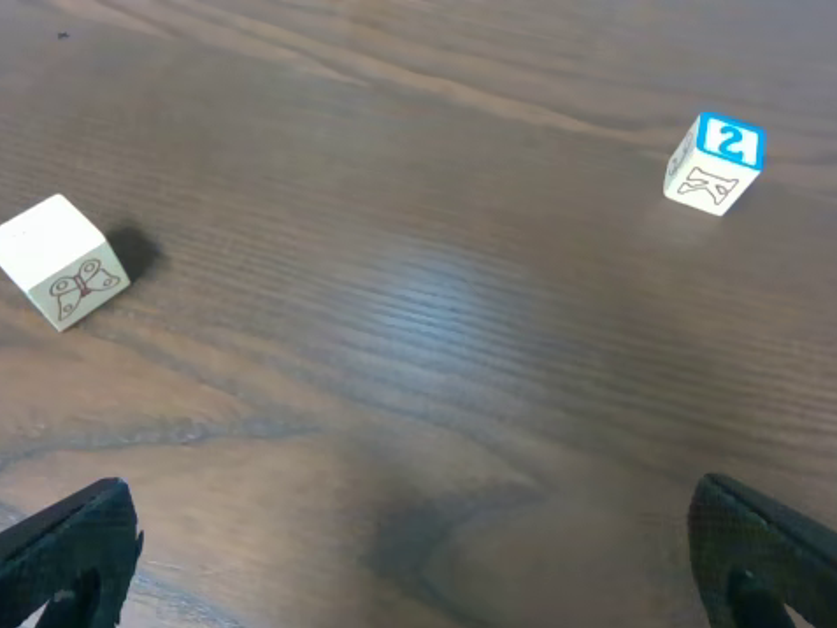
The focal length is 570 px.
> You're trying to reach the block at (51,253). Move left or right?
left
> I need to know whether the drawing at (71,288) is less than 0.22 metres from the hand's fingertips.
yep
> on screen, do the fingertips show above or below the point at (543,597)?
above
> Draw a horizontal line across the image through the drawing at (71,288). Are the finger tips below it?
yep
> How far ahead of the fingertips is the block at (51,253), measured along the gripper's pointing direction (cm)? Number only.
10.9
